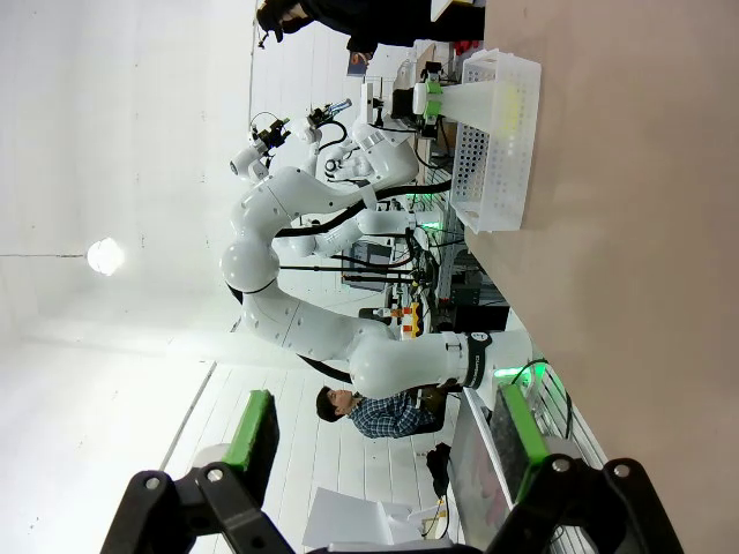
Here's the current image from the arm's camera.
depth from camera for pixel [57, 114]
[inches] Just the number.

140.4

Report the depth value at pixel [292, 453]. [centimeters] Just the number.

277.7

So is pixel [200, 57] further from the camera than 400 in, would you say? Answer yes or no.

no

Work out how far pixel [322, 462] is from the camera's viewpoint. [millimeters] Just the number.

2740

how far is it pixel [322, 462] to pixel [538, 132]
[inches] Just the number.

106.2

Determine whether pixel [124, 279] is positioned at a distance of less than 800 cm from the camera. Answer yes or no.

yes

